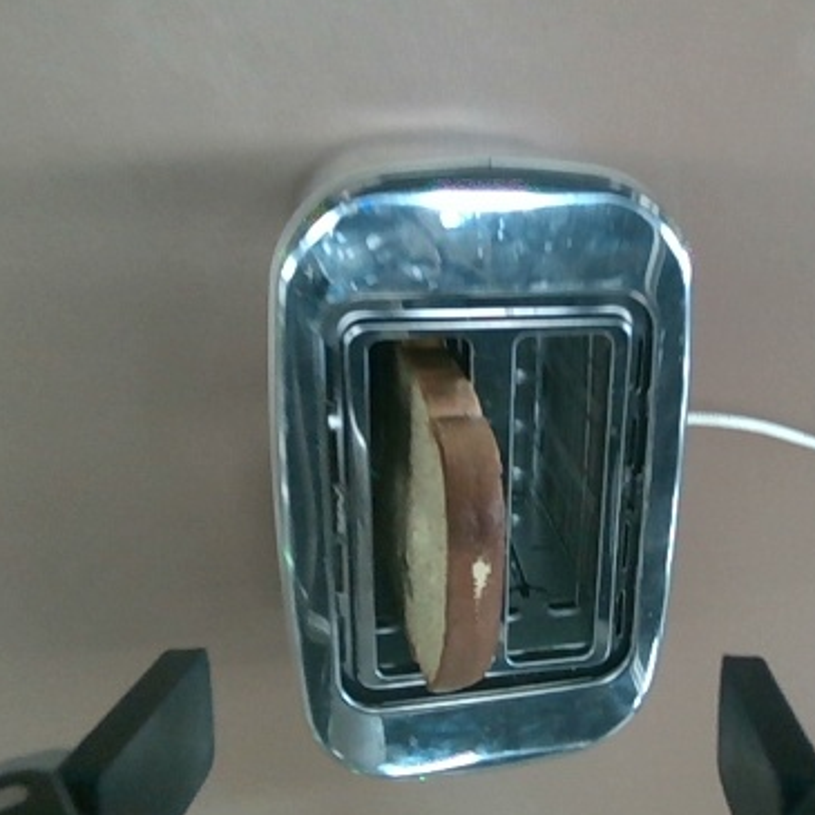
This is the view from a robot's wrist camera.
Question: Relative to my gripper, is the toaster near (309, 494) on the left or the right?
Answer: left

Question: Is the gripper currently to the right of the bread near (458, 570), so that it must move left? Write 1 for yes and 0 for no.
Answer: 1

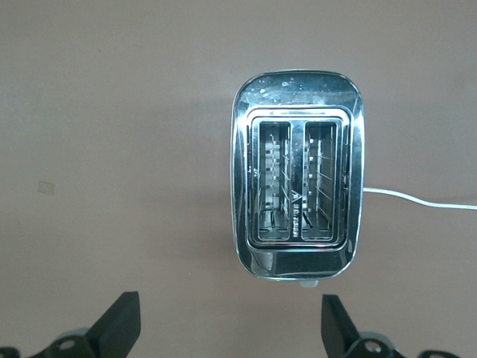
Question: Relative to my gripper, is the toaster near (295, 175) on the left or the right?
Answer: right

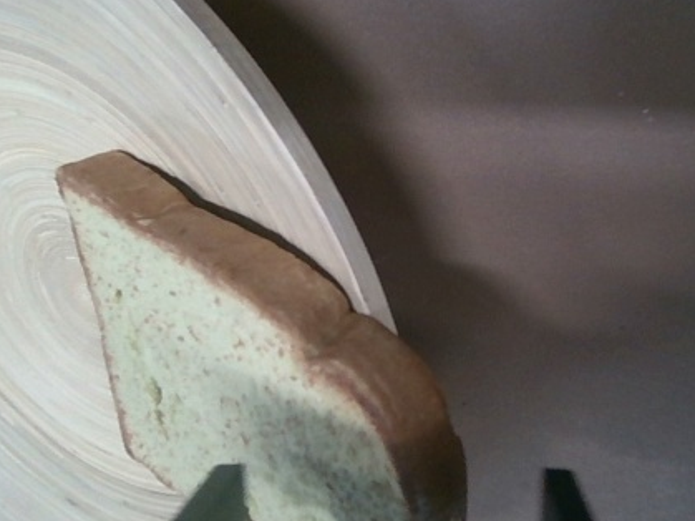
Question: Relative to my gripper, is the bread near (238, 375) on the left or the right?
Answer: left

